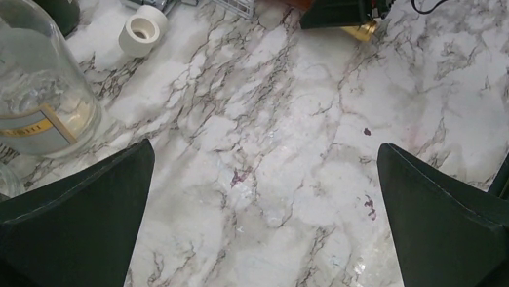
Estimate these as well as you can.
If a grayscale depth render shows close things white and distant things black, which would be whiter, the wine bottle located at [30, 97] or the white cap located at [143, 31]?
The wine bottle
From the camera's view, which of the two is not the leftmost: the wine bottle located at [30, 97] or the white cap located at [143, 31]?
The white cap
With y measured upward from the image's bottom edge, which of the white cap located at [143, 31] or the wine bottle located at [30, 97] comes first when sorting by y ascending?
The wine bottle
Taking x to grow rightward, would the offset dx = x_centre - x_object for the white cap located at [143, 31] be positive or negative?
Positive
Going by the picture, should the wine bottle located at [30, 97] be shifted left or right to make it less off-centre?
Right
